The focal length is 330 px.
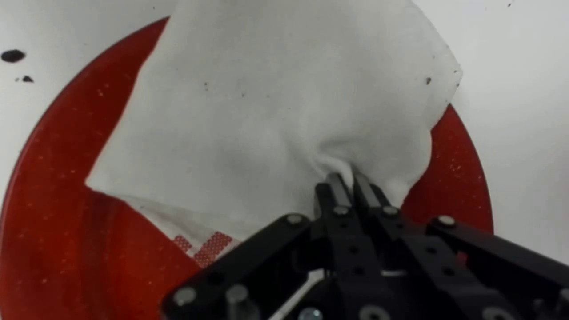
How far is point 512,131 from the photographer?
0.23 m

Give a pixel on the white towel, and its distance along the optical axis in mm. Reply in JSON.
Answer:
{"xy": [267, 102], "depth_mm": 174}

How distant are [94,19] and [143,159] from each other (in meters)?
0.09

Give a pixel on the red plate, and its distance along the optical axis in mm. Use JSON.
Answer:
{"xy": [48, 190], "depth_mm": 170}

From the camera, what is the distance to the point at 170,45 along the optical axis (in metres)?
0.17

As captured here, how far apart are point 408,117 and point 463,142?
0.05m

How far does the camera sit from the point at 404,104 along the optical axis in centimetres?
16.7

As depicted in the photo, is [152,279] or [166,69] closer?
[166,69]

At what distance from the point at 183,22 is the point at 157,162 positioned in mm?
72

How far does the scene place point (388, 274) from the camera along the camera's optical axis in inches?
4.00

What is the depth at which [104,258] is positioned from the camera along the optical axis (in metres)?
0.18

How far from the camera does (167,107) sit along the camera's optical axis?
169mm

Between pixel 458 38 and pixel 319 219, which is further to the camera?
pixel 458 38

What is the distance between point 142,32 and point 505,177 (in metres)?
0.25

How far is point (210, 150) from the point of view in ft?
0.57

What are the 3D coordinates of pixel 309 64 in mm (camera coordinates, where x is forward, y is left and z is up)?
(169, -12, 50)

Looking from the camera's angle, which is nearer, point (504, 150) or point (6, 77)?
point (6, 77)

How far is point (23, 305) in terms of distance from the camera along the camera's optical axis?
6.44 inches

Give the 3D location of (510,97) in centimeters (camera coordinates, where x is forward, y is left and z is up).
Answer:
(23.0, -15.8, 4.5)
